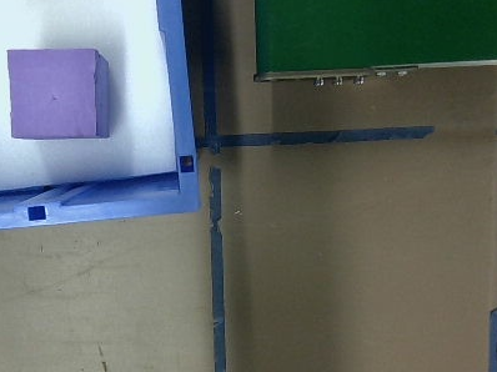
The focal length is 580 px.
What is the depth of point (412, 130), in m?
0.474
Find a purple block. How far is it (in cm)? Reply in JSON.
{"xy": [58, 86], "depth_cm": 39.3}
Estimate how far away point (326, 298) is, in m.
0.494
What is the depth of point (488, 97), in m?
0.469
